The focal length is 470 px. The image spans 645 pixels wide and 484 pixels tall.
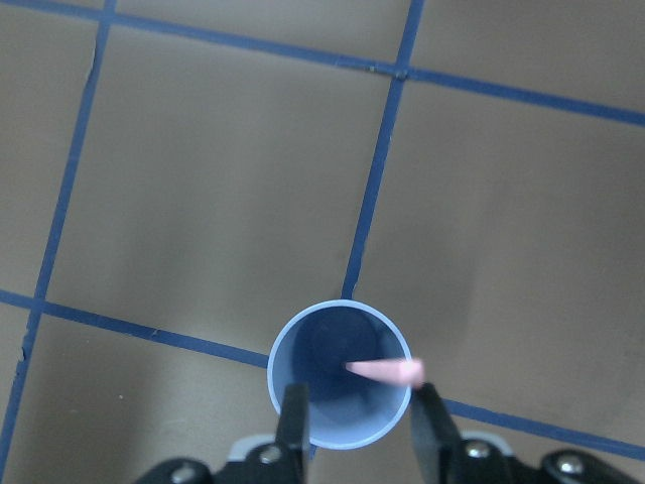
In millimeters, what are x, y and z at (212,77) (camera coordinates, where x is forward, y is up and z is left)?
(370, 130, 89)

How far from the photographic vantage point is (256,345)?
0.358 metres

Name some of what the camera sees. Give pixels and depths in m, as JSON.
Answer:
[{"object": "chopstick", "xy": [389, 372], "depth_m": 0.295}, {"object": "counter", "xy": [203, 203], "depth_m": 0.367}, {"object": "cup", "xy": [324, 397], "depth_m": 0.315}]

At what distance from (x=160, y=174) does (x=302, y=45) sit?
5.93 inches

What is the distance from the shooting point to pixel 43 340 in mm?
372

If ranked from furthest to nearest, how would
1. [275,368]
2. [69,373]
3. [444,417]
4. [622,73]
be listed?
[69,373] → [622,73] → [275,368] → [444,417]

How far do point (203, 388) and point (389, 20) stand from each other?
318 millimetres

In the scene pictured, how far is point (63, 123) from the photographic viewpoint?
14.93 inches

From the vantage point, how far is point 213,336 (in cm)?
36.1

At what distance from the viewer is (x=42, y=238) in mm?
376

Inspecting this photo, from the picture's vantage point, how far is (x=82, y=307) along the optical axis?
371 mm

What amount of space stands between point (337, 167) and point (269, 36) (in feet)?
0.385

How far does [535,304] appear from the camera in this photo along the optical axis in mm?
343

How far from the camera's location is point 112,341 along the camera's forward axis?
36.8 centimetres

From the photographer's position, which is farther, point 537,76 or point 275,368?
point 537,76

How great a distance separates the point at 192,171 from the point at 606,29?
33.1 cm

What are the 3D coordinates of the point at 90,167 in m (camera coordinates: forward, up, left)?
(0.376, 0.060, 0.188)

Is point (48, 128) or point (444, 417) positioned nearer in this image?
point (444, 417)
